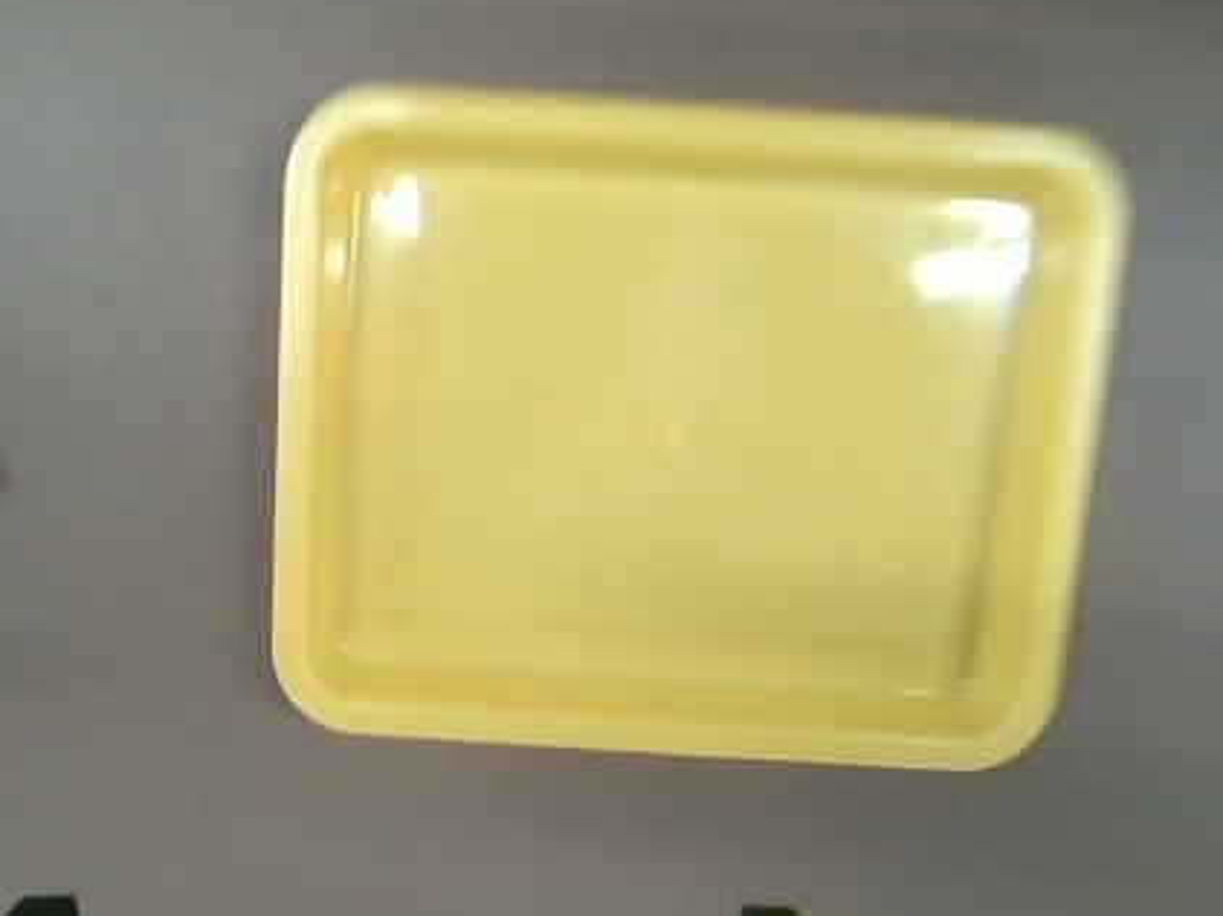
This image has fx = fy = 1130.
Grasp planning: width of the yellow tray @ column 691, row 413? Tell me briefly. The width across the yellow tray @ column 691, row 413 works out to 33.8 cm.
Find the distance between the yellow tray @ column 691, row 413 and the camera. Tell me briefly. The distance from the camera to the yellow tray @ column 691, row 413 is 48.4 cm.
